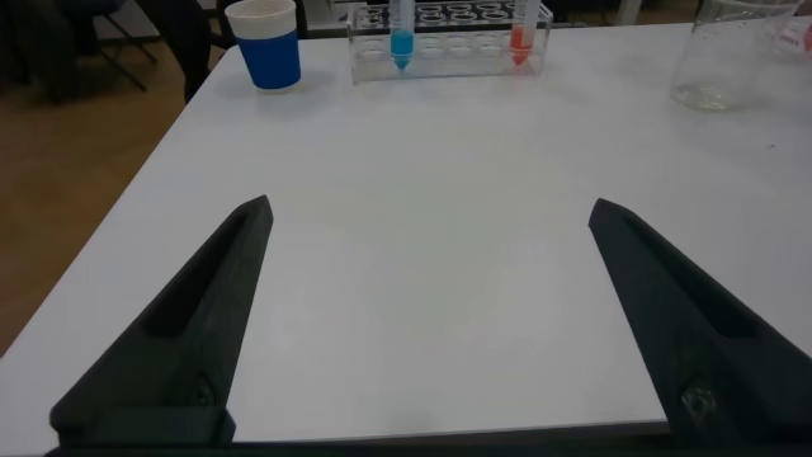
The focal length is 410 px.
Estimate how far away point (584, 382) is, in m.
0.228
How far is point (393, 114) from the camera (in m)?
0.454
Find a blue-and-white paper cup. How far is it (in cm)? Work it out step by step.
Pixel: (277, 46)
Edges: (239, 46), (297, 42)
Size in pixels = √((297 - 239)² + (46 - 42)²) = 58 px
True size ≈ 6.6 cm
Distance from the camera = focal length · true size / size in pixels = 410 · 6.6 / 58 = 46.7 cm
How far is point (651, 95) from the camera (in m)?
0.468
